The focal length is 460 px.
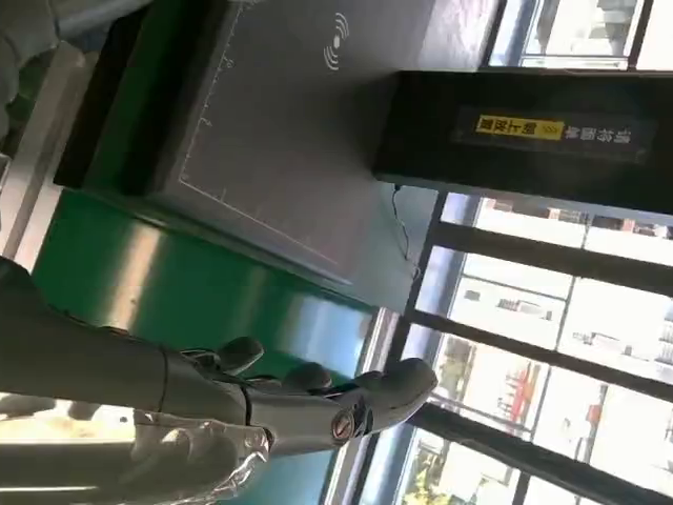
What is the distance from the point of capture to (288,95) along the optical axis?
1.327 feet

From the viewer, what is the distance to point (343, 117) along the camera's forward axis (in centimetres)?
50.3

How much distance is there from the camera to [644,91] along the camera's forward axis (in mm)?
492

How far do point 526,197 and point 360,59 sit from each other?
0.24 m

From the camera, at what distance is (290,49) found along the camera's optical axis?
39.2cm

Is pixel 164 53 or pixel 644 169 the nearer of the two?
pixel 164 53

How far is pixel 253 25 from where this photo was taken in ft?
1.13

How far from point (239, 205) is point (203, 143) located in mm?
66

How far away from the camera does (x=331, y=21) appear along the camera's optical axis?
1.447 feet

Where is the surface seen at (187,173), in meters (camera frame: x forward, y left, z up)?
(0.321, 0.107, 0.057)

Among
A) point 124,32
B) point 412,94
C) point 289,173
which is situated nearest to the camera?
point 124,32

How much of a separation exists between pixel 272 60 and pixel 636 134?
15.08 inches

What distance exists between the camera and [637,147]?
48.3cm

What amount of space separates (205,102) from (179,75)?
0.091 feet

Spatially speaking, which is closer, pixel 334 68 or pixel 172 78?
pixel 172 78

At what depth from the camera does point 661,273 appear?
9.877ft

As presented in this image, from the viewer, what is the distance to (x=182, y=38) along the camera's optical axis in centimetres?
31.9

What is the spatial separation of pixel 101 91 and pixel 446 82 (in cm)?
42.4

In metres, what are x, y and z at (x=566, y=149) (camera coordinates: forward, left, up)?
(0.509, -0.251, 0.112)

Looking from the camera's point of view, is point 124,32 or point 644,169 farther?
point 644,169

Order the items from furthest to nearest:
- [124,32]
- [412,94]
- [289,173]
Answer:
[412,94] → [289,173] → [124,32]

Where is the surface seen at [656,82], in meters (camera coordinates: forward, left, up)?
(0.490, -0.334, 0.178)

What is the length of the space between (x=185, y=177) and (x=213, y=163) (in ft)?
0.09
